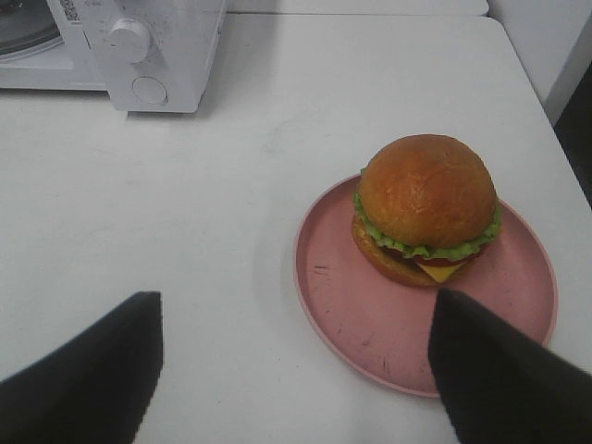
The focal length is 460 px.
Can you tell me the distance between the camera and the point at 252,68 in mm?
598

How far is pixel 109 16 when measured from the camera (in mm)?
431

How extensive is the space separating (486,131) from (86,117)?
45.6 centimetres

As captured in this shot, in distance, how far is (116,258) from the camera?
1.361 feet

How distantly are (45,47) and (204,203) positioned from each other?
0.801 ft

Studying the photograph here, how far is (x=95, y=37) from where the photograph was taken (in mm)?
449

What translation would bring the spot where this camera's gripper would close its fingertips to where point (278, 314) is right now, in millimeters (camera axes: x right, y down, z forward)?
(-14, 58, 257)

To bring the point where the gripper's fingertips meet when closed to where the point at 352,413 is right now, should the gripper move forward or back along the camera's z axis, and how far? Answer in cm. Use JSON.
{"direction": "forward", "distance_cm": 21.0}

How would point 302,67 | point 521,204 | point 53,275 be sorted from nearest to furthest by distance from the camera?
point 53,275 < point 521,204 < point 302,67

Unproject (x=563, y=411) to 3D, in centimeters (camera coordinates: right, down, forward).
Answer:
(3.9, 3.0, 6.8)

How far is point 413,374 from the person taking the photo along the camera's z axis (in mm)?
339

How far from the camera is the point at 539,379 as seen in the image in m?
0.077

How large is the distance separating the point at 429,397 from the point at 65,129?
18.20 inches

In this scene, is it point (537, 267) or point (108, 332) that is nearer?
point (108, 332)

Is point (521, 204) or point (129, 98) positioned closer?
point (521, 204)

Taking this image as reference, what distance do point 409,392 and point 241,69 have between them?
43.8cm

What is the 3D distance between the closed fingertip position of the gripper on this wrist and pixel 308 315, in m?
0.231

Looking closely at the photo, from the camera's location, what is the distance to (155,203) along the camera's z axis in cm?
45.5

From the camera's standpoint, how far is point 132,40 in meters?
0.430

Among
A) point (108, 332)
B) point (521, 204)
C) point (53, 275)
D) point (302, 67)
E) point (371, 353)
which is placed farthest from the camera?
point (302, 67)

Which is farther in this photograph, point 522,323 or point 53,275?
point 53,275

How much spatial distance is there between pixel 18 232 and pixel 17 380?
0.417 metres

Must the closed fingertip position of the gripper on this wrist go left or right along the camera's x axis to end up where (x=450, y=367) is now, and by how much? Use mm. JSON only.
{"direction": "right", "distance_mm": 36}

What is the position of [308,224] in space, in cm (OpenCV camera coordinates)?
(1.1, 1.7, 40.3)

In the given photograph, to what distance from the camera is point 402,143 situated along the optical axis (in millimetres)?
362

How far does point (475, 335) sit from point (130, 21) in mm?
431

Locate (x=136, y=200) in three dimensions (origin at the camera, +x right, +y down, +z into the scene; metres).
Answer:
(-0.158, -0.004, 0.457)
